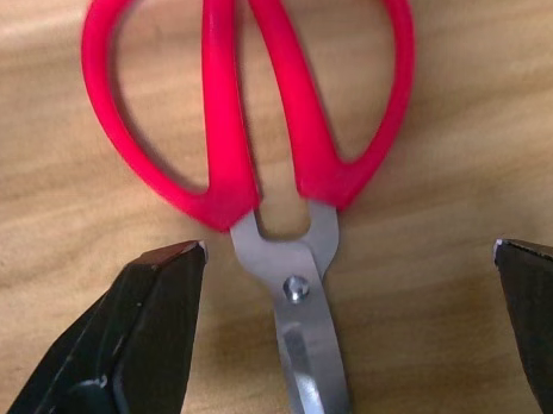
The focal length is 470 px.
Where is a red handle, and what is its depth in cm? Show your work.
Pixel: (329, 179)
Endpoints: (276, 78), (413, 39)
Size in pixels = sqrt((413 - 276)^2 + (78 - 39)^2) = 142 px
Real size: about 3.8 cm
Distance = focal length * real size / size in pixels = 470 * 3.8 / 142 = 12.6 cm
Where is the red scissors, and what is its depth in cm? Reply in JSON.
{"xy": [292, 268], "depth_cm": 11.6}
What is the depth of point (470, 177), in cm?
12.1
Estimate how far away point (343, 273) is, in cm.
11.7
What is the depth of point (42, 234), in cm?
12.2
